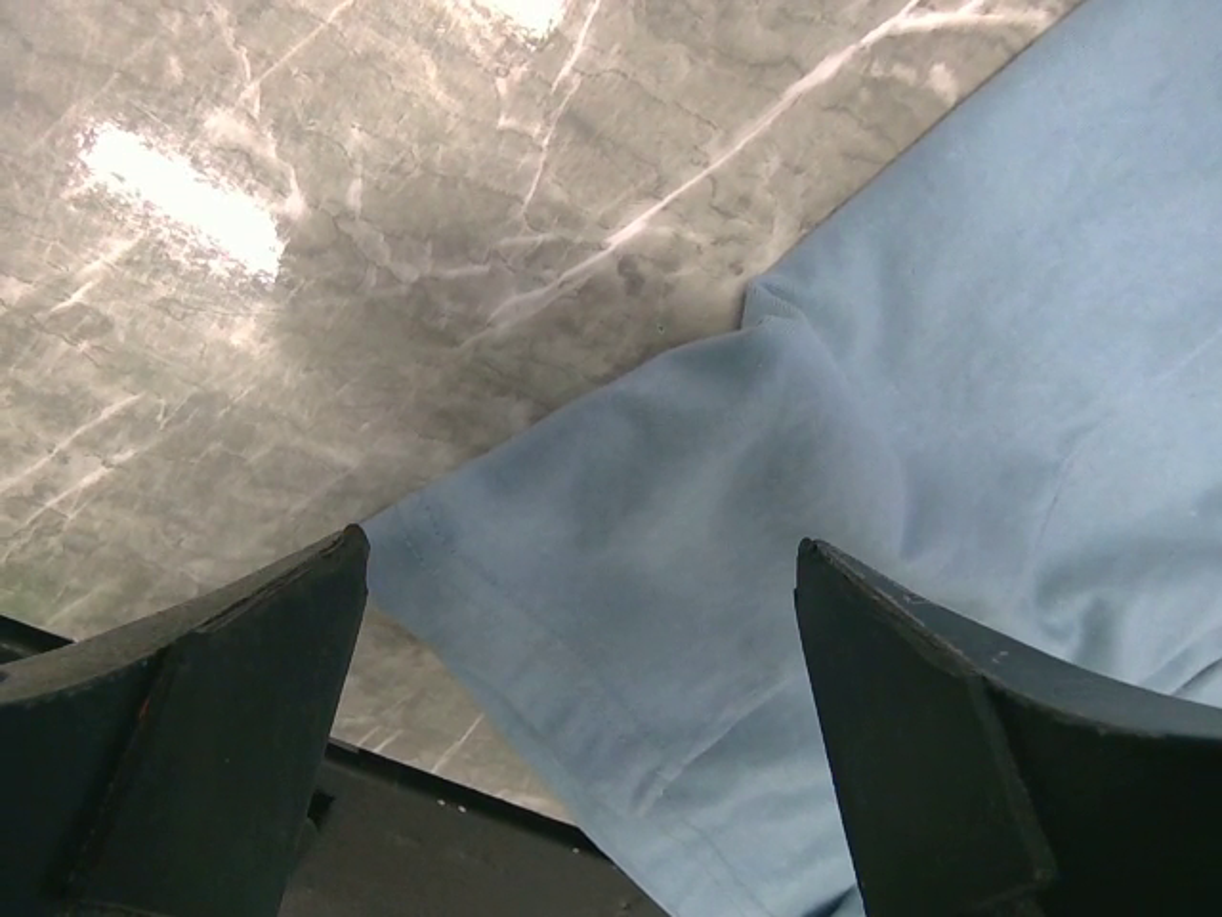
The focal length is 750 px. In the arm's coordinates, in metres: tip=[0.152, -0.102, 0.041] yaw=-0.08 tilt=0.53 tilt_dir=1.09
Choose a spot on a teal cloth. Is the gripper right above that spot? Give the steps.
Teal cloth: pixel (965, 392)
Spot straight below the gripper: (552, 480)
Error right in the image ≈ 0.103 m
Error up in the image ≈ 0.019 m
Image right, in the arm's axes = (cos(yaw), sin(yaw)) = (cos(-0.08), sin(-0.08)) = (0.997, -0.080)
Image up, in the arm's axes = (-sin(yaw), cos(yaw)) = (0.080, 0.997)
Move = error right × image right + error up × image up = 0.103 × (0.997, -0.080) + 0.019 × (0.080, 0.997) = (0.104, 0.011) m
New position = tip + move = (0.152, -0.102) + (0.104, 0.011) = (0.256, -0.091) m
Distance to move = √(0.104² + 0.011²) = 0.105 m
Lined up (within 0.02 m)? 0.105 ≥ 0.02, so no
